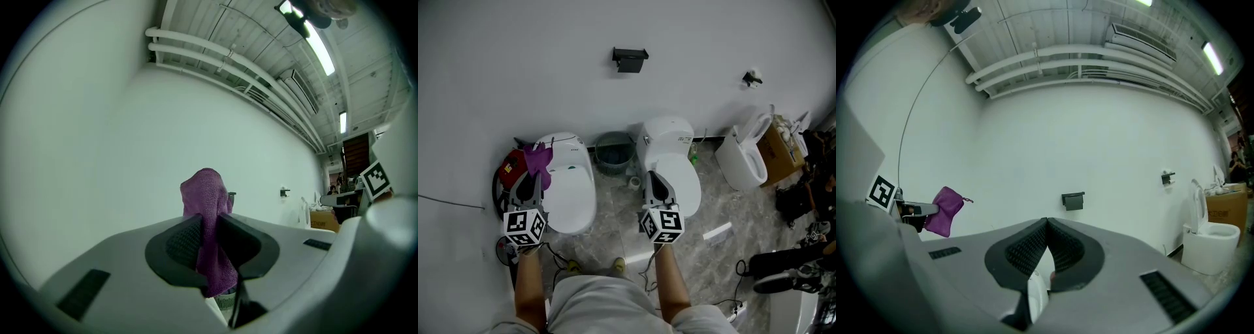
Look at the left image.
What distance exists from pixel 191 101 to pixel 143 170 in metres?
0.889

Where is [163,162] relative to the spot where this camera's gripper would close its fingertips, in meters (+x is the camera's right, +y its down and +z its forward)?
(-0.377, -0.087, 0.663)

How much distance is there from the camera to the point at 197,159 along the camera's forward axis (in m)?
0.892

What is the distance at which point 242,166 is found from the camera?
1091mm

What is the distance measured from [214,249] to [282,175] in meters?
1.791

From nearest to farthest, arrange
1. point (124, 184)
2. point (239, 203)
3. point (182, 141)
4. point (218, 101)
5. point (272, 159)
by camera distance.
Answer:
1. point (124, 184)
2. point (182, 141)
3. point (239, 203)
4. point (218, 101)
5. point (272, 159)

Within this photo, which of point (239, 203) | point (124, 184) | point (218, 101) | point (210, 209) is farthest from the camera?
point (218, 101)

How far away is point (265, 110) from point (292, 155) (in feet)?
3.521

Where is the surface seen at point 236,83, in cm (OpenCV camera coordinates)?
(51.4, -155.6, 147.1)

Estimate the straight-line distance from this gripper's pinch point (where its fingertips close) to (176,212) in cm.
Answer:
75.0

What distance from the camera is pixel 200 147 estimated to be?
931 mm

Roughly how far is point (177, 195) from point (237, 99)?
1589 millimetres

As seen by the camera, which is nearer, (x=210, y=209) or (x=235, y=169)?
(x=210, y=209)

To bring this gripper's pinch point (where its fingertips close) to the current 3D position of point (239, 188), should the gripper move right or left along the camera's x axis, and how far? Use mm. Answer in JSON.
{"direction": "right", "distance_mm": 332}

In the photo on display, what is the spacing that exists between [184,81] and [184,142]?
0.935 metres

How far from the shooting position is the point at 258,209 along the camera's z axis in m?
1.074

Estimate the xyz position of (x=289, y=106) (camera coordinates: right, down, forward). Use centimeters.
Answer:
(158.6, -117.8, 142.4)

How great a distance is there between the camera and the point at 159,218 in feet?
2.219

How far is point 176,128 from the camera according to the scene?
87.0cm

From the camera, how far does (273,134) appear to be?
1.516 m

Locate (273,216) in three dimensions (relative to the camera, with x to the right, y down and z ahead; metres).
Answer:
(0.923, 0.706, 1.170)

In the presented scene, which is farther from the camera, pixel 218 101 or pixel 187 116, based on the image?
pixel 218 101

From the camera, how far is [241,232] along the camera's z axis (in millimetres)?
70

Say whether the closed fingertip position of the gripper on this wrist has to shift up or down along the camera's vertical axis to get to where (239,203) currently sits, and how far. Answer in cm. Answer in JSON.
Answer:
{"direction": "down", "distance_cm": 34.0}

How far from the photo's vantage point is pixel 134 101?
750 millimetres

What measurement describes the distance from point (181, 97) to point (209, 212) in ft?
4.105

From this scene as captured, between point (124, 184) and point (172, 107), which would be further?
point (172, 107)
